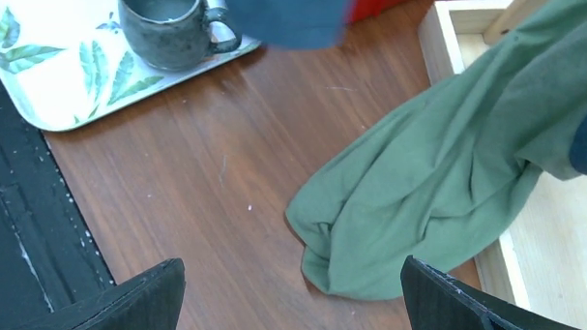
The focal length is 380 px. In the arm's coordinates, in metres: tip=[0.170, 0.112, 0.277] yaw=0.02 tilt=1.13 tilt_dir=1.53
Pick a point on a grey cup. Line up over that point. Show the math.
Grey cup: at (166, 16)
Where the gripper would land: (262, 298)
Error right in the image: about -0.110 m
Error up in the image: about 0.282 m
Image right, in the arm's axes = (cos(yaw), sin(yaw)) = (cos(0.02), sin(0.02)) = (1.000, 0.020)
Image up, in the arm's axes = (-sin(yaw), cos(yaw)) = (-0.020, 1.000)
Move = error right * image right + error up * image up = -0.110 * (1.000, 0.020) + 0.282 * (-0.020, 1.000) = (-0.116, 0.280) m
Target = tip + move = (0.170, 0.112) + (-0.116, 0.280) = (0.054, 0.392) m
Distance to move = sqrt((-0.116)^2 + 0.280^2) = 0.303 m
Lined up already (within 0.02 m)? 0.303 >= 0.02, so no
